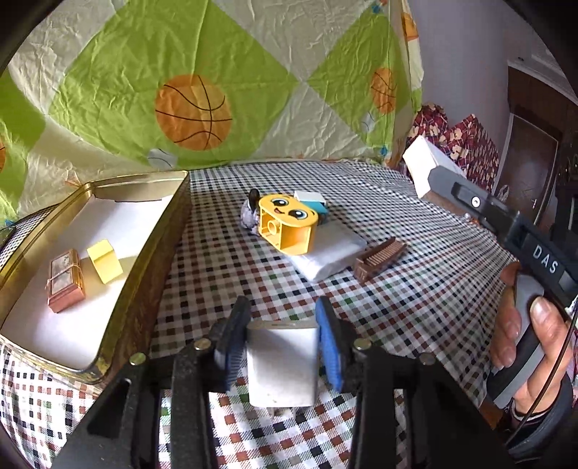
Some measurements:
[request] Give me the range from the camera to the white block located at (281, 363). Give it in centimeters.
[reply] 9.7 cm
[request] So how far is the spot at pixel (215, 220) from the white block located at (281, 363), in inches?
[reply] 8.6 in
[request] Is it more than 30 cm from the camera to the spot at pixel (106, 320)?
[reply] No
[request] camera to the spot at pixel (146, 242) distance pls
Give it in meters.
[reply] 0.141 m
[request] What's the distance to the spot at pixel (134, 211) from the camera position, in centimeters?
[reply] 26.5 cm
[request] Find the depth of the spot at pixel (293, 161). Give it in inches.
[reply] 20.6 in
